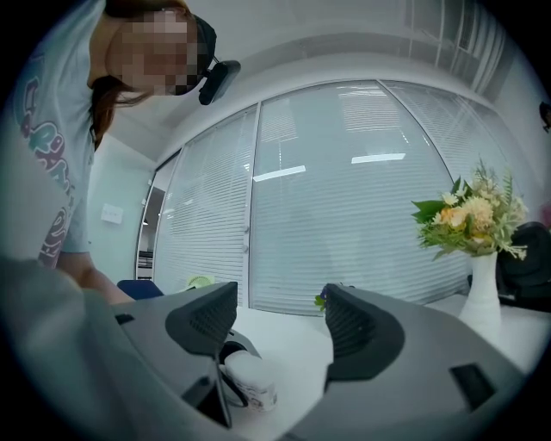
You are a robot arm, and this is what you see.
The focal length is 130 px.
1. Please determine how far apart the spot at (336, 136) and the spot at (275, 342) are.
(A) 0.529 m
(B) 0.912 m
(B)
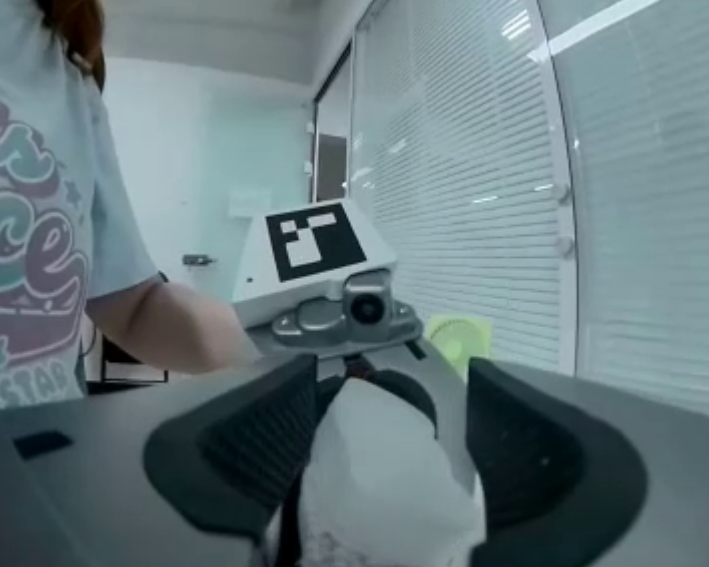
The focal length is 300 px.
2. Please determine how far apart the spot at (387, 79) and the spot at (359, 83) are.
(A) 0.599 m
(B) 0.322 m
(B)
